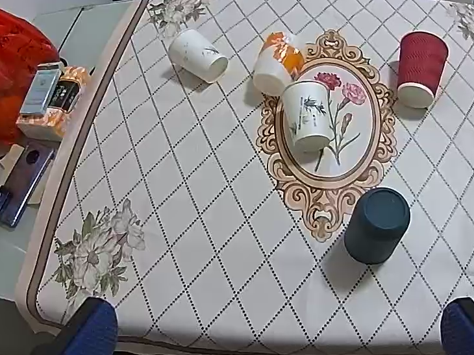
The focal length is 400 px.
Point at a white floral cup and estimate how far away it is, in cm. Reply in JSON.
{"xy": [307, 116], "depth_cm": 55.4}
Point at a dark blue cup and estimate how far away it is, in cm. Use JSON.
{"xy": [377, 225], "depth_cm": 42.4}
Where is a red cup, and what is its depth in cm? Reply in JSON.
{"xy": [419, 67], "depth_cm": 58.1}
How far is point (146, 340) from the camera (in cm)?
50.1
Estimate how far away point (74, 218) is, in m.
0.563
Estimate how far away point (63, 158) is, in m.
0.611
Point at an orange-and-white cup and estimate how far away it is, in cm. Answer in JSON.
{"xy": [275, 61], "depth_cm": 59.6}
